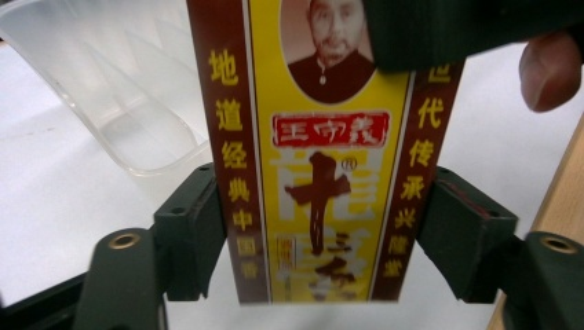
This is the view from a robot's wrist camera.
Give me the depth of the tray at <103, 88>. Around 23.2 cm
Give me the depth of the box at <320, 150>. Around 7.1 cm
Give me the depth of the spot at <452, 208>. Around 7.4 cm
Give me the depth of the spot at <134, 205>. Around 19.6 cm
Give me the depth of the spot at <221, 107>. Around 6.6 cm
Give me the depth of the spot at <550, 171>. Around 21.4 cm
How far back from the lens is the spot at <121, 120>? Around 24.4 cm
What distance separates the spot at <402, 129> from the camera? Around 6.8 cm
